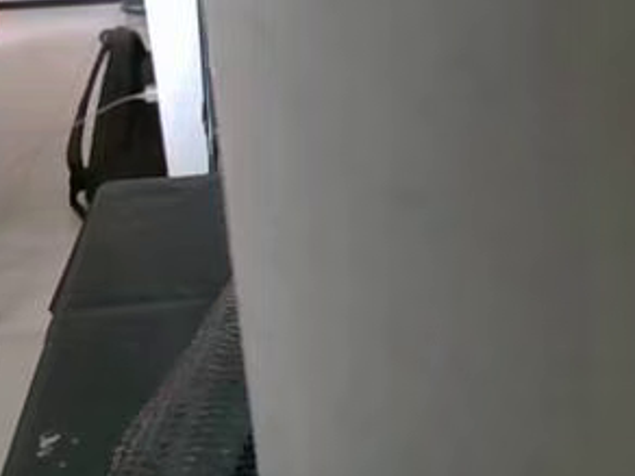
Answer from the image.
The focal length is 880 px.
Input: Camera-to-surface at x=225, y=418 range in centimetres? No need to be exact. Digits only.
Output: 7
Input: is the camera less than 67 centimeters away from the surface at x=61, y=311
Output: yes
Input: What's the depth to the leg at x=592, y=85 in centimetres? No need to be exact. Digits only.
Output: 4
Input: Judge whether the surface at x=414, y=292 lies more than 8 centimeters away from the camera.
Output: no
Input: What's the camera depth reading for the surface at x=425, y=114 in centimetres? No need to be exact. Digits only.
Output: 5
Input: camera to the surface at x=590, y=283 distance pls
Measure in centimetres. No need to be exact. Digits only.
Output: 5
Input: distance from camera to the surface at x=525, y=311 in centimetres? No need to be exact. Digits only.
Output: 5
Input: What's the z-distance of the surface at x=414, y=120 from the camera in centimetres? No need to be exact. Digits only.
Output: 5
